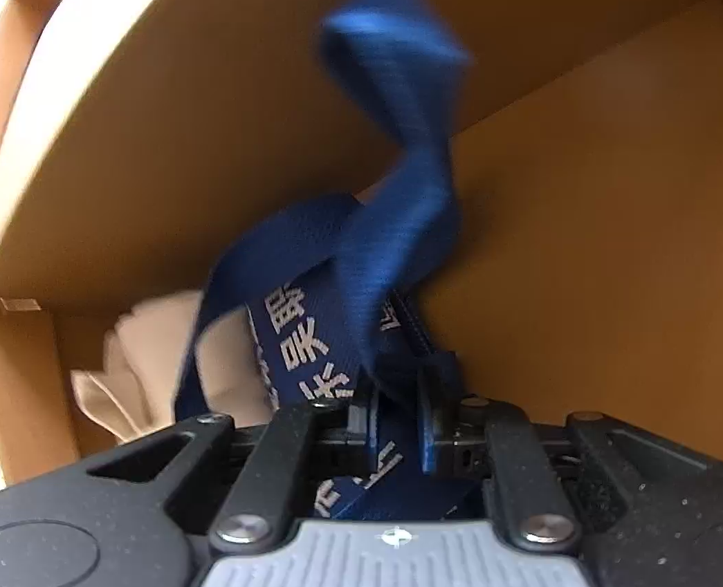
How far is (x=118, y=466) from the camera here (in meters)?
0.076

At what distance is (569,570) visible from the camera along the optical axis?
0.166 ft

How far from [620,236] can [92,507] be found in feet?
0.494

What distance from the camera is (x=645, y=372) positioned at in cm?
13.8

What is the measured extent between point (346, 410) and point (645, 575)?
68 millimetres

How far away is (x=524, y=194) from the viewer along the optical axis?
160 mm

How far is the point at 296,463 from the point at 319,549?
2.2 cm

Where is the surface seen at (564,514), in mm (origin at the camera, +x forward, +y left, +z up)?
(61, -27, -30)

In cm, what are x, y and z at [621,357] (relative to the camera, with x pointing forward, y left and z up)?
(14.3, -7.9, -2.1)

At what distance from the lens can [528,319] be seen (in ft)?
0.524

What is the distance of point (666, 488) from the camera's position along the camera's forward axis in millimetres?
61

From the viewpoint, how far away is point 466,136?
0.563 ft

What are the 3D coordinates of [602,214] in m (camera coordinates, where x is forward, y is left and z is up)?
(0.146, -0.075, 0.024)

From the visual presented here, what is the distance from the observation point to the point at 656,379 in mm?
136

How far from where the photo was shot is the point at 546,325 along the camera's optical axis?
0.512 feet

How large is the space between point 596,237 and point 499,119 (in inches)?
2.09

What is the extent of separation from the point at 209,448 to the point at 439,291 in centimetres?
11.1
